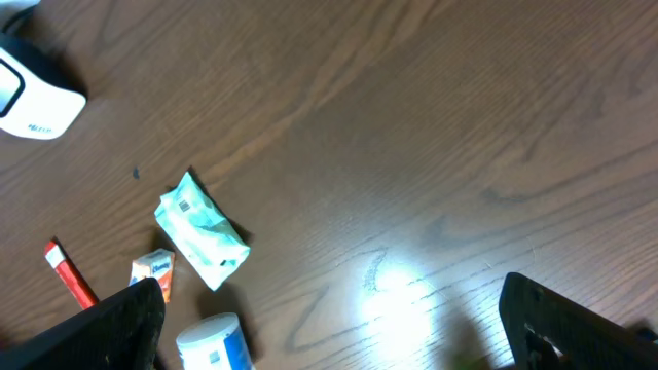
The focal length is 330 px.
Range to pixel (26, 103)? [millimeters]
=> 397 mm.
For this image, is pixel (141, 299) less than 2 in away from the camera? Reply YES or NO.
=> NO.
